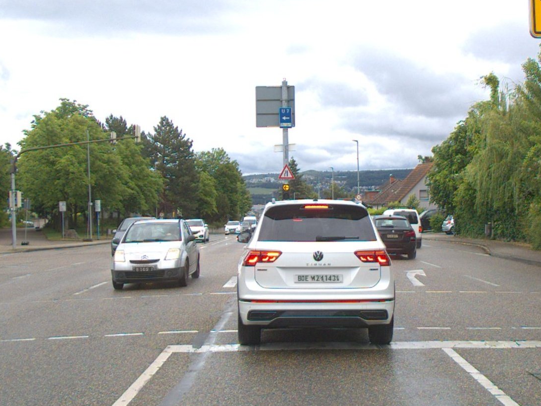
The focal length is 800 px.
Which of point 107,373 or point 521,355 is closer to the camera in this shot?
point 107,373

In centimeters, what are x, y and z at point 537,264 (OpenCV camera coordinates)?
(835, 183, 2457)

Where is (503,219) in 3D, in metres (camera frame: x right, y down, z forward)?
(12.82, 0.88, 43.46)

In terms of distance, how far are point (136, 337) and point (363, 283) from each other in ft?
10.8

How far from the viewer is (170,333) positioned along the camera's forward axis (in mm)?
10485

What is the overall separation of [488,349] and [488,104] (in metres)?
38.0

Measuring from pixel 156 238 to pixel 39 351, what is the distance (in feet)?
33.8

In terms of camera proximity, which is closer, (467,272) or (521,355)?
(521,355)

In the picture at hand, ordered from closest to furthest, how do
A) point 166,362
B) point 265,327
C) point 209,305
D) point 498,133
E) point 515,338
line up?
point 166,362 → point 265,327 → point 515,338 → point 209,305 → point 498,133

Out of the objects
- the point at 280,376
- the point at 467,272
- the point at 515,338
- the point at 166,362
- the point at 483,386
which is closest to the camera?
the point at 483,386

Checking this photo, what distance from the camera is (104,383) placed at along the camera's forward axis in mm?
7412

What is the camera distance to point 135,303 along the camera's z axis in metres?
14.8

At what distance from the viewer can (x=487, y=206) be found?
4522 cm

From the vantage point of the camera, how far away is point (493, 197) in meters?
39.1

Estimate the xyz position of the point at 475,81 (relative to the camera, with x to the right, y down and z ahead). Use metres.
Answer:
(11.79, -6.70, 45.57)

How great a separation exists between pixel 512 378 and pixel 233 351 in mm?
3038

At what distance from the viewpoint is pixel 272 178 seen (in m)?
40.8

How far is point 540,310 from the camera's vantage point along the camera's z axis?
1271 centimetres

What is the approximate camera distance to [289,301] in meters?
8.50

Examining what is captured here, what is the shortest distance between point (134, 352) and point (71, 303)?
6.33 meters

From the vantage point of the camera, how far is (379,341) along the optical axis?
9025 millimetres

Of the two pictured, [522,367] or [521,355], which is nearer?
[522,367]

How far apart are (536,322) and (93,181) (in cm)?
5626
